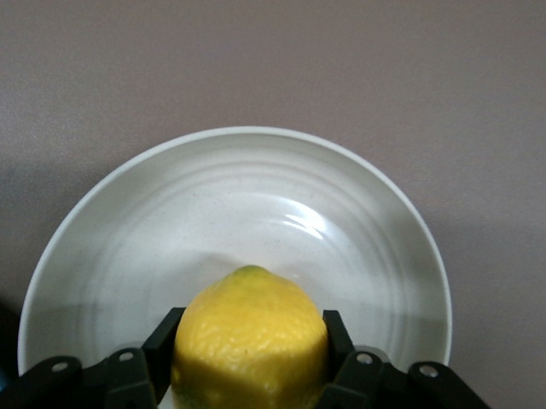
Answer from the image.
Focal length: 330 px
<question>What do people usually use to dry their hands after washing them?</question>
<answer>A towel</answer>
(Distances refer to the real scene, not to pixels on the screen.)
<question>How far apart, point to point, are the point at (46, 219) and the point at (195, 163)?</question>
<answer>approximately 0.075 meters</answer>
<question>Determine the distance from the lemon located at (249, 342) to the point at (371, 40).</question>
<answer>approximately 0.156 meters</answer>
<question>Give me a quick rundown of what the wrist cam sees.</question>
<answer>A yellow lemon sits between two black gripper fingers at the bottom of the view. Behind it is a round, off-white dish with faint rings and a bright reflection. The dish is on a plain grey-brown surface.</answer>
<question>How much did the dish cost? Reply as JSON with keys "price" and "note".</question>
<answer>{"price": null, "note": "can't tell the price from a photo"}</answer>
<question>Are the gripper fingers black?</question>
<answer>Yes, they're black.</answer>
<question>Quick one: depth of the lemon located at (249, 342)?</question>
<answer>approximately 0.110 meters</answer>
